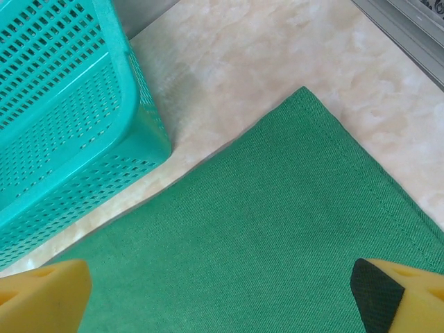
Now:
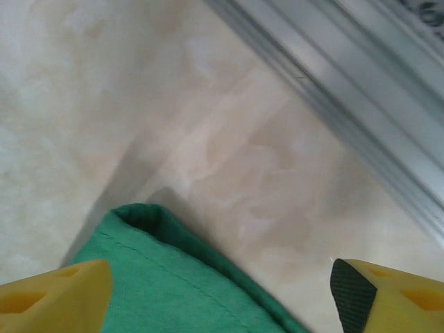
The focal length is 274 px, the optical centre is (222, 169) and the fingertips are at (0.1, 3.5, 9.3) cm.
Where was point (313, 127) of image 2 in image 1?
[417, 73]
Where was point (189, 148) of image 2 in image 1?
[341, 79]
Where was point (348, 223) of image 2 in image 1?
[431, 121]
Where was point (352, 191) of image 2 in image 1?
[436, 105]
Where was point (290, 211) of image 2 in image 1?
[395, 113]
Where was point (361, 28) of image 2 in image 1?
out of view
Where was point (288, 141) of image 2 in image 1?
[401, 79]
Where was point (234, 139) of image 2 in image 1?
[369, 77]
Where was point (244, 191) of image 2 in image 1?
[369, 102]
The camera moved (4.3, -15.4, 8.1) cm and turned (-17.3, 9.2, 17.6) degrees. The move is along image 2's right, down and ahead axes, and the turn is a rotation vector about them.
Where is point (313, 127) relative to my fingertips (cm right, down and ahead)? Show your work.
Match in image 1: (417, 73)
Lens distortion: small
Corrected for the turn = (417, 73) rotated by (17.3, -9.2, -17.6) degrees = (335, -76)
Parallax in y = -76 - 127 = -203 px
Pixels from centre = -76 - 169 = -245 px
Depth = (focal length × move down - pixels from centre × move ahead) / parallax = (274 × (-15.4) - (-245) × 8.1) / (-203) = (-4219.6 - (-1984.5)) / (-203) = -2235.1 / (-203) = 11.0 cm
Right of the camera = (x - centre x) × depth / focal length = (313 - 222) × 11.0 / 274 = 3.7 cm
Down from the camera = (y - centre y) × depth / focal length = (127 - 169) × 11.0 / 274 = -1.7 cm
From the fingertips = (right, down, depth) - fingertips = (3.7, -1.7, 11.0) - (0.1, 3.5, 9.3) = (3.6, -5.2, 1.7) cm
If I closed now, would that point be between the fingertips? no
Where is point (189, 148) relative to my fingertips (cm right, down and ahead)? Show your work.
Match in image 1: (341, 79)
Lens distortion: small
Corrected for the turn = (341, 79) rotated by (17.3, -9.2, -17.6) degrees = (259, -49)
Parallax in y = -49 - 148 = -197 px
Pixels from centre = -49 - 169 = -218 px
Depth = (focal length × move down - pixels from centre × move ahead) / parallax = (274 × (-15.4) - (-218) × 8.1) / (-197) = (-4219.6 - (-1765.8)) / (-197) = -2453.8 / (-197) = 12.5 cm
Right of the camera = (x - centre x) × depth / focal length = (189 - 222) × 12.5 / 274 = -1.5 cm
Down from the camera = (y - centre y) × depth / focal length = (148 - 169) × 12.5 / 274 = -1.0 cm
From the fingertips = (right, down, depth) - fingertips = (-1.5, -1.0, 12.5) - (0.1, 3.5, 9.3) = (-1.6, -4.5, 3.2) cm
If I closed now, would that point be between the fingertips? no
